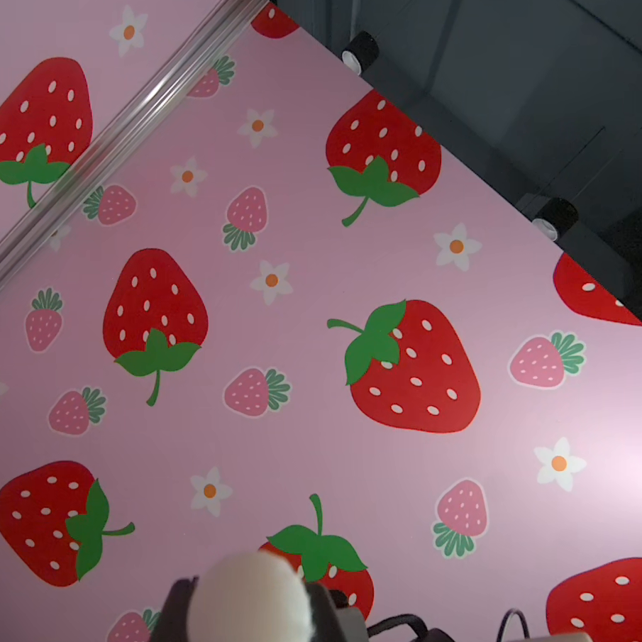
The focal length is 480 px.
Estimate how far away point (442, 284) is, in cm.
65.0
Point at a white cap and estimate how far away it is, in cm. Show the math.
Pixel: (252, 623)
Edges: (186, 626), (312, 626)
Apparent size = 312 − 186 = 126 px
Real size ≈ 1.8 cm
Distance = focal length × real size / apparent size = 480 × 1.8 / 126 = 6.9 cm
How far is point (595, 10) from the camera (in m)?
2.23
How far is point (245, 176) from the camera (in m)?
0.72
